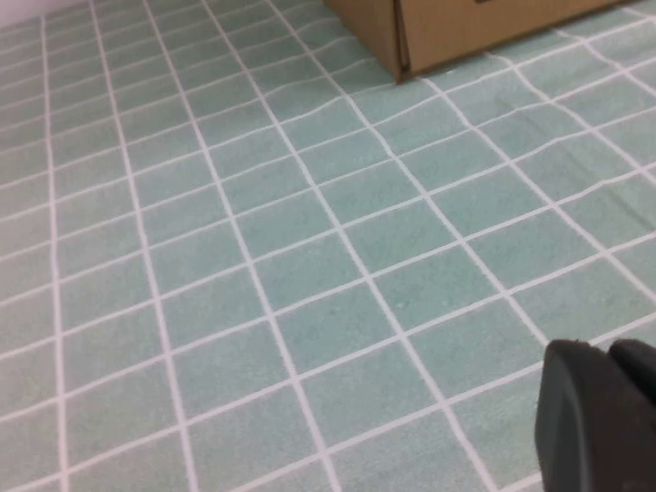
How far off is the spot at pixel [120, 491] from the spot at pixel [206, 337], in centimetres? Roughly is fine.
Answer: 8cm.
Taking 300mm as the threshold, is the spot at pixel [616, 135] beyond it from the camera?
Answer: Yes.
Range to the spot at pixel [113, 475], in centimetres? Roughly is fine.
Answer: 27cm.
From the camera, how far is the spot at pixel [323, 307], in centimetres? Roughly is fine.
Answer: 31cm.
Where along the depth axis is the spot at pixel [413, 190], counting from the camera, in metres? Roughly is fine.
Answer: 0.37m.
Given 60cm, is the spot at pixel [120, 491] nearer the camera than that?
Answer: Yes.
